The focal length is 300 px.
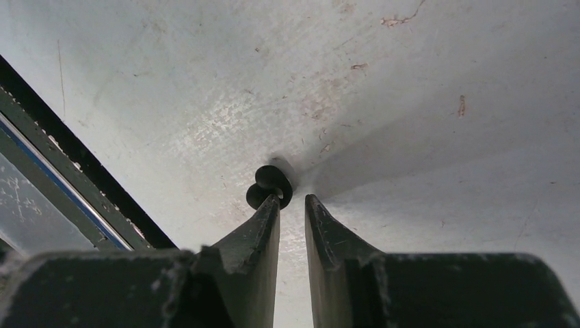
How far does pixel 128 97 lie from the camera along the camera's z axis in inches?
6.85

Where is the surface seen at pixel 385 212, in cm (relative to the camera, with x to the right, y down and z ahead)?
(4.3, 2.2, 13.7)

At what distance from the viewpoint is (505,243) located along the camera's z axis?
119 mm

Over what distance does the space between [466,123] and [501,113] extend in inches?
0.40

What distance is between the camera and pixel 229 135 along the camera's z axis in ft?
0.51

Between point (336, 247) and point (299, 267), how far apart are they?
0.12m

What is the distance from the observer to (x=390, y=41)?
97 millimetres

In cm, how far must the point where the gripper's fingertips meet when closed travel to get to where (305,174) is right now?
1.5

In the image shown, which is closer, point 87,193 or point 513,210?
point 513,210

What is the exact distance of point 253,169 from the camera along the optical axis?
6.33 inches

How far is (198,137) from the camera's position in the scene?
0.17 meters

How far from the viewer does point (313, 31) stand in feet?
0.35

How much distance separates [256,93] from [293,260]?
0.368ft

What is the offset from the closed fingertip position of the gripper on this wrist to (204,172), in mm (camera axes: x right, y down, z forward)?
(-54, -13, 32)

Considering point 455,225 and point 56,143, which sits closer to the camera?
point 455,225

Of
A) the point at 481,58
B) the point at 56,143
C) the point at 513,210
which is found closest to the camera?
the point at 481,58

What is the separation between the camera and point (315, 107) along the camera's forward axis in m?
0.12

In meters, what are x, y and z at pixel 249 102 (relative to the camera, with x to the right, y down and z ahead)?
(-0.020, -0.029, 0.137)

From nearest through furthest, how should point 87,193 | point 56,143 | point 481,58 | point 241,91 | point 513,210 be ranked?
1. point 481,58
2. point 513,210
3. point 241,91
4. point 56,143
5. point 87,193

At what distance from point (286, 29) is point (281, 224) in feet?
0.36

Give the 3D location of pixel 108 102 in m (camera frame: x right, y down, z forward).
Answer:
(-0.117, -0.040, 0.186)

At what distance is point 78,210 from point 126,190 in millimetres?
112

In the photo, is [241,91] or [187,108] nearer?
[241,91]

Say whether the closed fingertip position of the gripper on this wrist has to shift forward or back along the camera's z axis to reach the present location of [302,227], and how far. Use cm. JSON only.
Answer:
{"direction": "forward", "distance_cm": 2.0}

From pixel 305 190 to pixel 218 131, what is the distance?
0.182ft

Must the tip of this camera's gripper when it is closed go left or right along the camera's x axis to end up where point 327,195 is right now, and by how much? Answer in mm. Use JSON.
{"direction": "right", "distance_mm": 18}

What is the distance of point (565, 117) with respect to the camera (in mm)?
88
